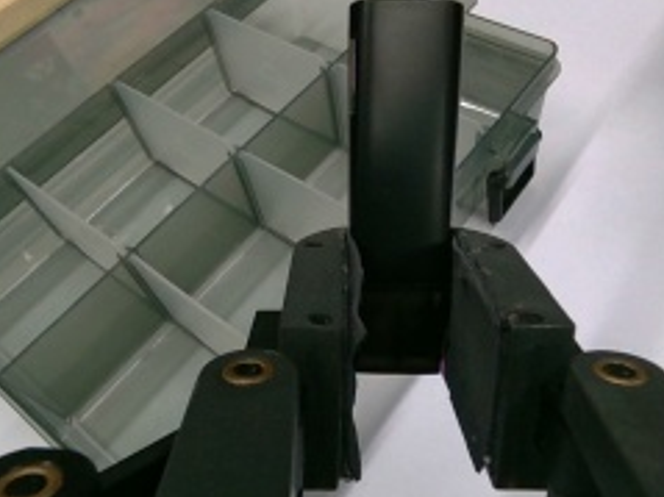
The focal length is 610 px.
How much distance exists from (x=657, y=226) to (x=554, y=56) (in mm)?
70

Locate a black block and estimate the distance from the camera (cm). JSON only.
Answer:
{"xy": [404, 156], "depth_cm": 9.1}

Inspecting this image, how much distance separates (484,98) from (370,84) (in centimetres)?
16.9

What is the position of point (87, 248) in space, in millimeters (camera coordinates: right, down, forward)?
(-87, 0, 220)

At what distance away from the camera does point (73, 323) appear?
17.6 centimetres

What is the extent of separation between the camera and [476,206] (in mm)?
212

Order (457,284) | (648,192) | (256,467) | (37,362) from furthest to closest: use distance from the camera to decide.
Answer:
(648,192)
(37,362)
(457,284)
(256,467)

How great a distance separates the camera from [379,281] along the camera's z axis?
0.314ft

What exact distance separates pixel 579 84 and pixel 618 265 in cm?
9.1

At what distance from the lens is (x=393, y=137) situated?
3.57 inches

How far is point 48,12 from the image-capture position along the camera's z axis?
33.3 centimetres

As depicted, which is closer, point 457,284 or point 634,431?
point 634,431

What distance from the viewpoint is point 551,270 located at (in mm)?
205

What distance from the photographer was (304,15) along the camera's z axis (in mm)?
280

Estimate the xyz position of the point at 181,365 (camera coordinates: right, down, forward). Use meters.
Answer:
(-0.050, 0.039, 0.203)

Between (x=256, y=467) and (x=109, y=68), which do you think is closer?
(x=256, y=467)

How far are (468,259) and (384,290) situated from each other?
0.014 meters

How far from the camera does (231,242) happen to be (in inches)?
8.75

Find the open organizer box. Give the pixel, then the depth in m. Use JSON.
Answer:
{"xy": [115, 209], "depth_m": 0.247}
